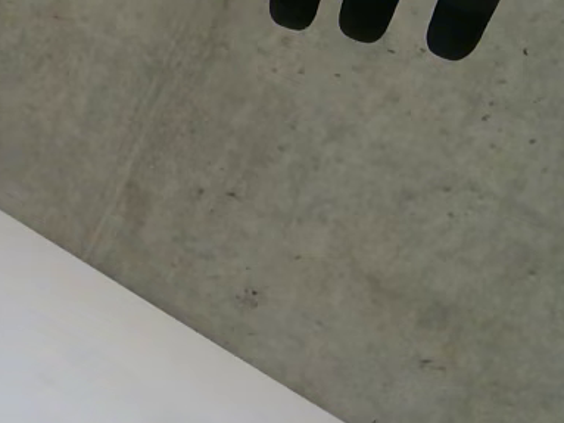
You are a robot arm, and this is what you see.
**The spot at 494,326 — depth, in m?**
Roughly 0.652 m.

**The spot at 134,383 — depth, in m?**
Roughly 0.513 m.

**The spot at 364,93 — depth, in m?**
Roughly 0.651 m.

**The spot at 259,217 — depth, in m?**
Roughly 0.681 m.

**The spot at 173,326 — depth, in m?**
Roughly 0.676 m.

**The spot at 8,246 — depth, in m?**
Roughly 0.638 m.

